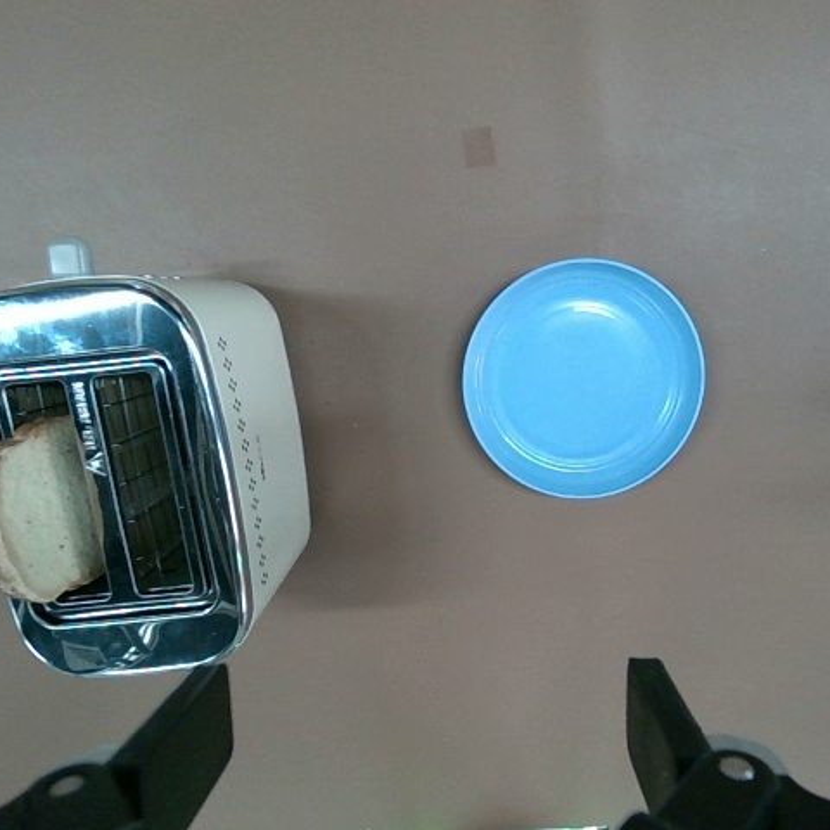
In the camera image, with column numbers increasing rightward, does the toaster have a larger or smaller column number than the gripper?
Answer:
smaller
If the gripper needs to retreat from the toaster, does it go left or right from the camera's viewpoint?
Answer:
right
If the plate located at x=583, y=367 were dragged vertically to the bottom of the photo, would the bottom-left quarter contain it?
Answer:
no
